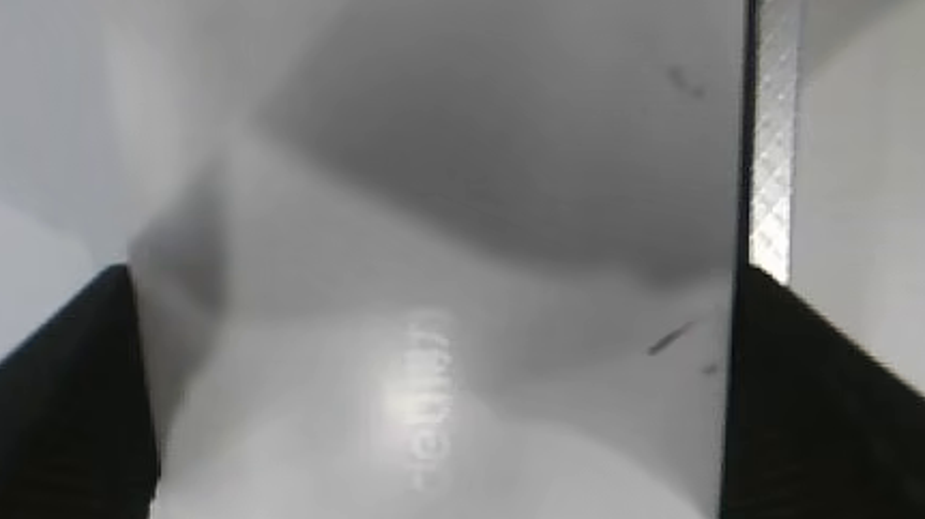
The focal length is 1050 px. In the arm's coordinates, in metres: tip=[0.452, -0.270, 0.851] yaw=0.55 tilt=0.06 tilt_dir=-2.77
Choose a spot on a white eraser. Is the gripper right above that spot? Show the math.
White eraser: at (426, 174)
Spot straight below the gripper: (430, 331)
Error right in the picture ≈ 0.000 m
Error up in the picture ≈ 0.025 m
Picture right, in the arm's axes = (cos(yaw), sin(yaw)) = (cos(0.55), sin(0.55)) = (0.853, 0.523)
Picture up, in the arm's axes = (-sin(yaw), cos(yaw)) = (-0.523, 0.853)
Move = error right × picture right + error up × picture up = 0.000 × (0.853, 0.523) + 0.025 × (-0.523, 0.853) = (-0.013, 0.021) m
Goal = tip + move = (0.452, -0.270) + (-0.013, 0.021) = (0.439, -0.249) m
Length of the move = √((-0.013)² + 0.021²) = 0.025 m
Lined up (within 0.02 m)? 0.025 ≥ 0.02, so no
